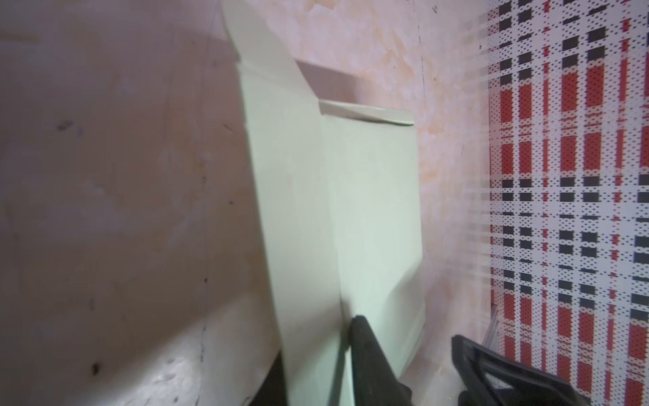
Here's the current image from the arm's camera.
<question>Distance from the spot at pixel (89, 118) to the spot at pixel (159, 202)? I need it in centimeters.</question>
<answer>3.3 centimeters</answer>
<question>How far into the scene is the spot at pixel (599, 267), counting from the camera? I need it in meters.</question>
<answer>0.475 meters</answer>
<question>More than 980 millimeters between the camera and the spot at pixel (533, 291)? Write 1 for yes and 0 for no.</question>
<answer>0</answer>
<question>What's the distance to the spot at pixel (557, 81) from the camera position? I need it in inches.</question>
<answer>18.6 inches</answer>
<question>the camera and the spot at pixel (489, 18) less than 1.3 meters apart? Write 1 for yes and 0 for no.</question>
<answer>1</answer>
